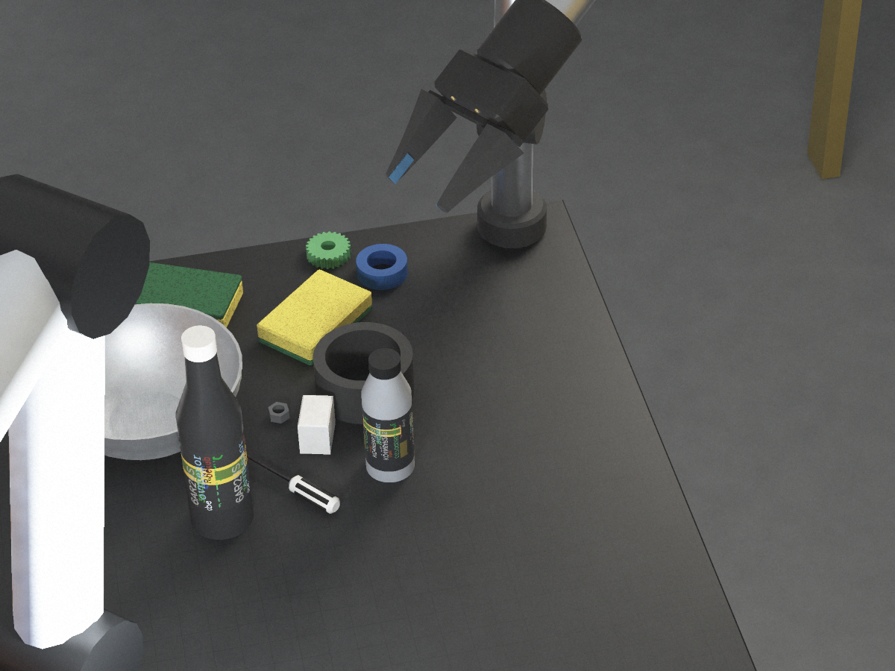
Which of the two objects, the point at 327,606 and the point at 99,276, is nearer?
the point at 99,276

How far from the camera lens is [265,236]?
12.575 ft

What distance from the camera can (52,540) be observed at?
63.46 inches

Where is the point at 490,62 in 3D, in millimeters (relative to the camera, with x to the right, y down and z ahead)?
(37, -239, 1857)

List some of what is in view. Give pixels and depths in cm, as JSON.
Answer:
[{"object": "bottle", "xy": [387, 418], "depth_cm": 200.7}]

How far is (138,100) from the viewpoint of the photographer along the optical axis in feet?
13.646

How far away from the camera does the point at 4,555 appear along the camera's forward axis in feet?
6.572

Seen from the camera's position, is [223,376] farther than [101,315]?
Yes

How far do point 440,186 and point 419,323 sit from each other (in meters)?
1.715

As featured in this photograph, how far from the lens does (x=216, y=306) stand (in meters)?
2.227

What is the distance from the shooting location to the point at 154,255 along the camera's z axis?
3.800 metres

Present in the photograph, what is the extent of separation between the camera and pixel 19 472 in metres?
1.590

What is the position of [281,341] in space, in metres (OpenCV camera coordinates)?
(-0.171, 0.006, 2.195)

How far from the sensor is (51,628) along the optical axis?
1.655 meters

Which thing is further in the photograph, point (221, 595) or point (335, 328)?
point (335, 328)

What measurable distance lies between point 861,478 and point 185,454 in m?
1.661

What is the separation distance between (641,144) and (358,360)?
1.925m

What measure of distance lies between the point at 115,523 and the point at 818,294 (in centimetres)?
192.4
